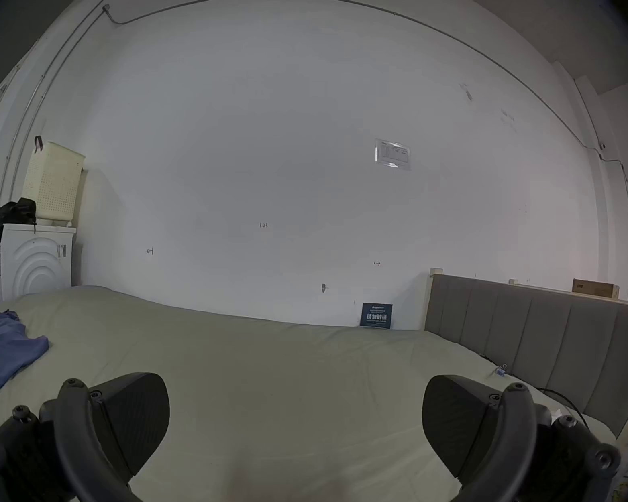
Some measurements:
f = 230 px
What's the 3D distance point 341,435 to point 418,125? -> 62.2 inches.
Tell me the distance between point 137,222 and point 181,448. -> 48.3 inches.
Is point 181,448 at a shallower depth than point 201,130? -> Yes.
